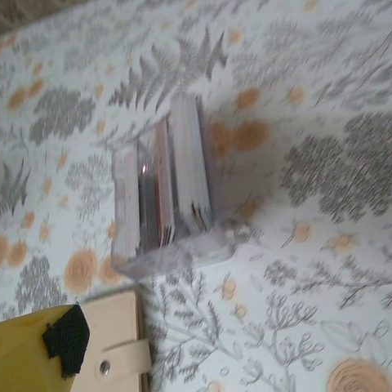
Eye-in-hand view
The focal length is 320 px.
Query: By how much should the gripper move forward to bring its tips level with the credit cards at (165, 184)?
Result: ~13.1cm
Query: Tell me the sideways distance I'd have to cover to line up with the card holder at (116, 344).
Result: Left by 9.7cm
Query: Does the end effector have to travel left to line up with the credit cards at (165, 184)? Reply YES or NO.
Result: YES
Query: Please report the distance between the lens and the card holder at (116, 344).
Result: ~24.7cm
